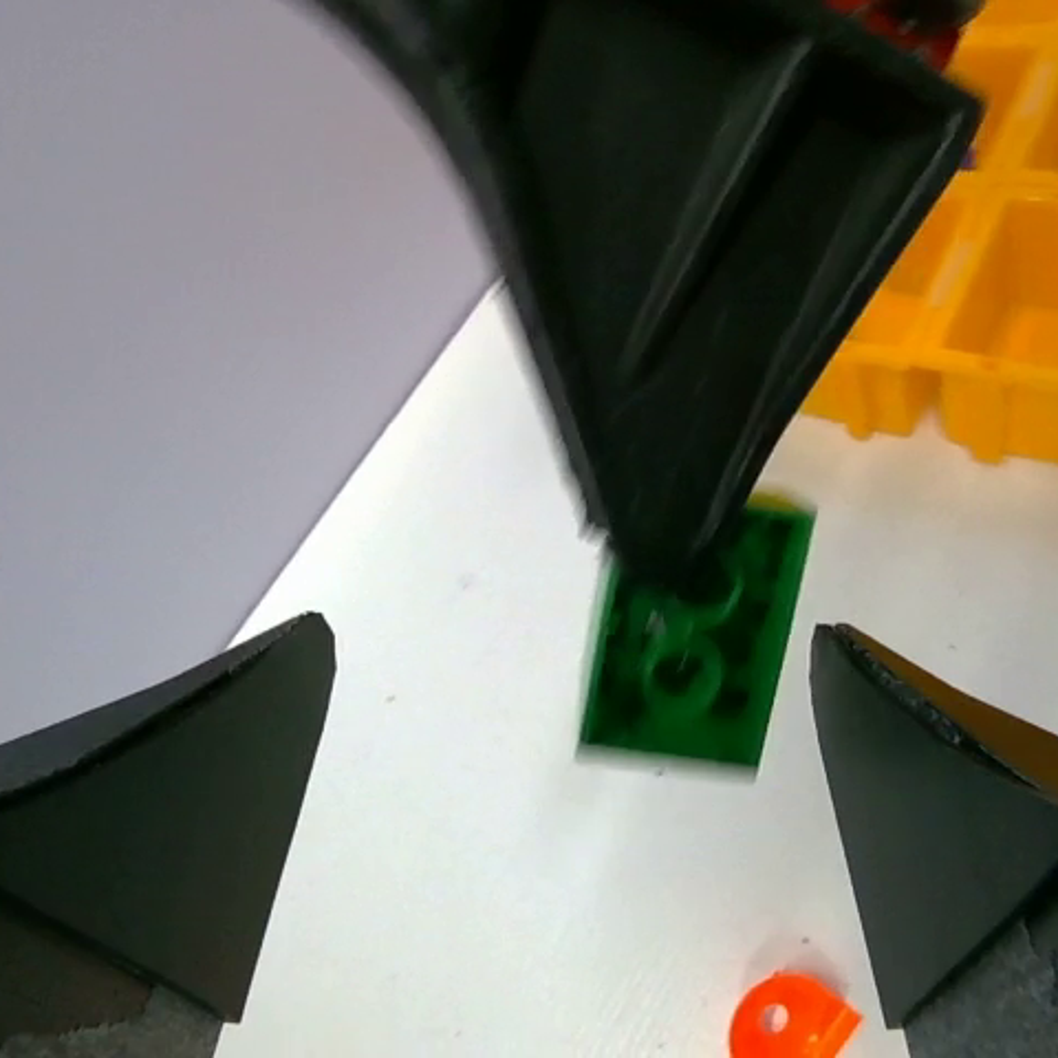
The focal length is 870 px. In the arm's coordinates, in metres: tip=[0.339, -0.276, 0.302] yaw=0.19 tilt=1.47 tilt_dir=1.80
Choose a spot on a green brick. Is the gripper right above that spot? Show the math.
Green brick: pixel (693, 640)
Spot straight below the gripper: (834, 914)
Offset right in the picture ≈ 0.022 m (measured parallel to the ground, though from here the point appears left of the landing spot)
Offset up in the picture ≈ -0.003 m
Picture right, in the arm's axes = (cos(yaw), sin(yaw)) = (cos(0.19), sin(0.19)) = (0.982, 0.189)
Picture up, in the arm's axes = (-sin(yaw), cos(yaw)) = (-0.189, 0.982)
Move = offset right × picture right + offset up × picture up = 0.022 × (0.982, 0.189) + (-0.003) × (-0.189, 0.982) = (0.022, 0.001) m
Target = tip + move = (0.339, -0.276) + (0.022, 0.001) = (0.361, -0.275) m
Length of the move = √(0.022² + 0.001²) = 0.022 m
Lined up (within 0.02 m)? 0.022 ≥ 0.02, so no
